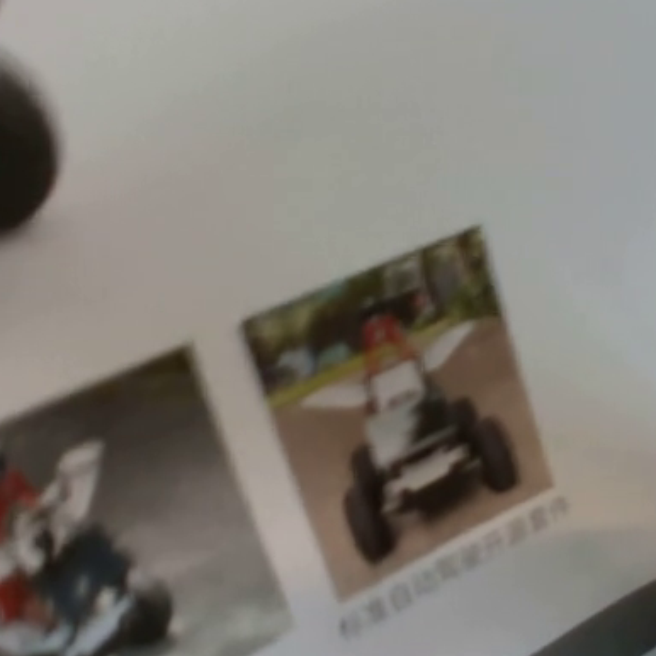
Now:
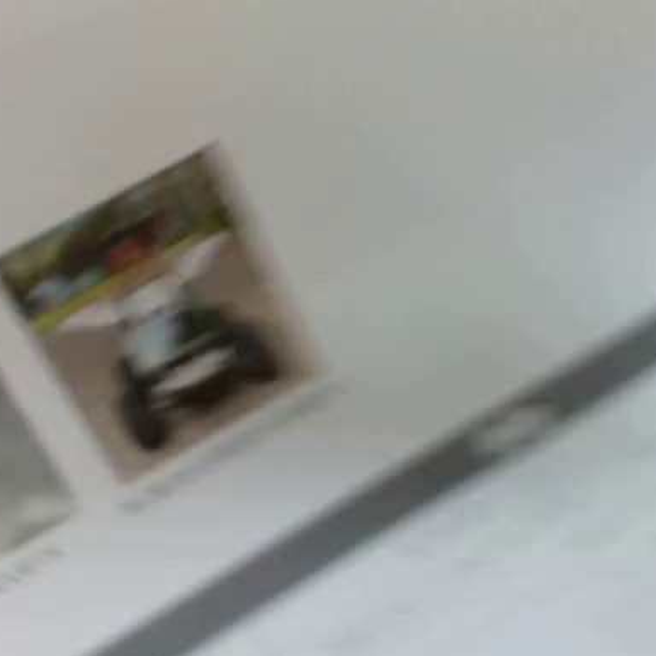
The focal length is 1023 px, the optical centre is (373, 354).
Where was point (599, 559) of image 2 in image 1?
out of view
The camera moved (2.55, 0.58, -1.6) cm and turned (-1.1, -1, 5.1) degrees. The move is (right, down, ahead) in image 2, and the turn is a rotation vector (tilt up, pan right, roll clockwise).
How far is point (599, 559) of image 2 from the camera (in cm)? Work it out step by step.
In image 1: out of view, so can't triangulate
Depth ≈ 14.8 cm
